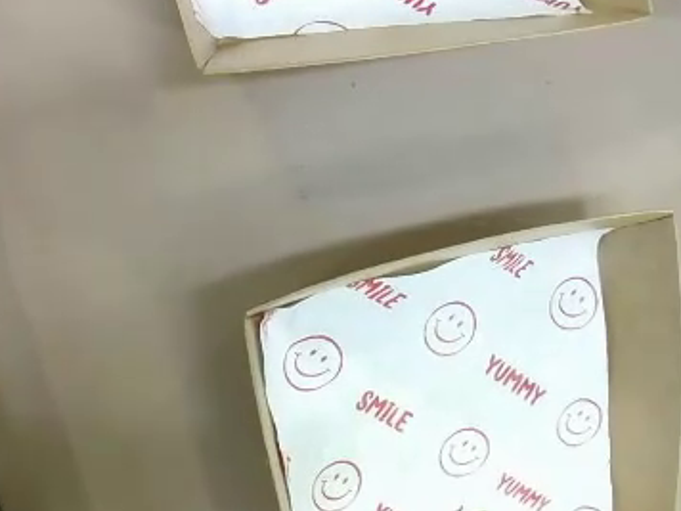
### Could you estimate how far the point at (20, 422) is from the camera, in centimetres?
18.9 cm

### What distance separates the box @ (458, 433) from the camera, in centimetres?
22.3 cm

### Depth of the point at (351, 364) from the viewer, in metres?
0.210 m

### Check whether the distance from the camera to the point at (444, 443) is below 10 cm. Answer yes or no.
no

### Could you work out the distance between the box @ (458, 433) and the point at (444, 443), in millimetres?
5 mm

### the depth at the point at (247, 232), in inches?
7.7 in

